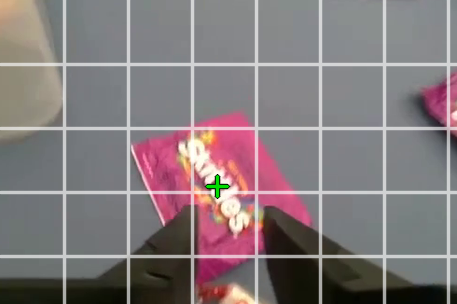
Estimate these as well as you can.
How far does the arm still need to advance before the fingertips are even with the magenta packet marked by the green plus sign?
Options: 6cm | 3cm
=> 6cm
